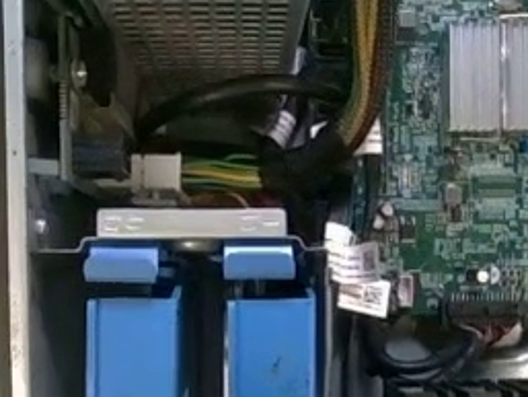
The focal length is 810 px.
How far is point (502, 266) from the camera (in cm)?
32.9
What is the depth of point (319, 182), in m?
0.268
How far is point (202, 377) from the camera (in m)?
0.233
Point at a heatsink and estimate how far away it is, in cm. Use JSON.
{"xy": [504, 64], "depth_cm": 31.6}
